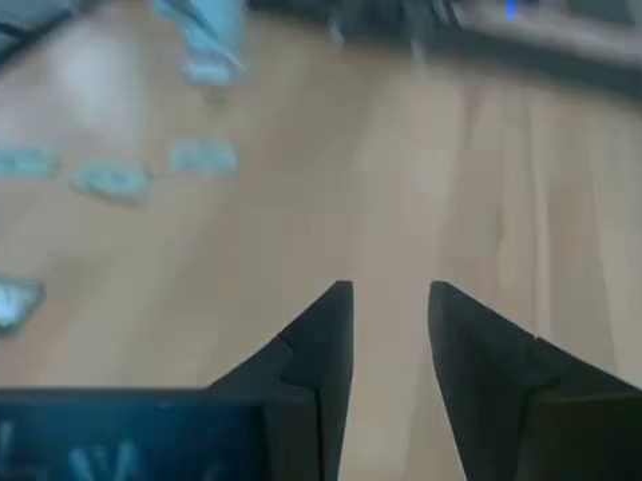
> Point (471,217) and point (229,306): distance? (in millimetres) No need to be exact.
227
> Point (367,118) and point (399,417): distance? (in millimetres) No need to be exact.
311
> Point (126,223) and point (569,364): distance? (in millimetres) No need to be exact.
351
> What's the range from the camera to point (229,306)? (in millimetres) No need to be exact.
316
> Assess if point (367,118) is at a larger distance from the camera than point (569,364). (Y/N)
Y.
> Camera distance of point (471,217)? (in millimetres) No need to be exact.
389
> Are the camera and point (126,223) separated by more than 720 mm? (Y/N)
N.
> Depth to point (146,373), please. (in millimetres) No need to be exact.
282
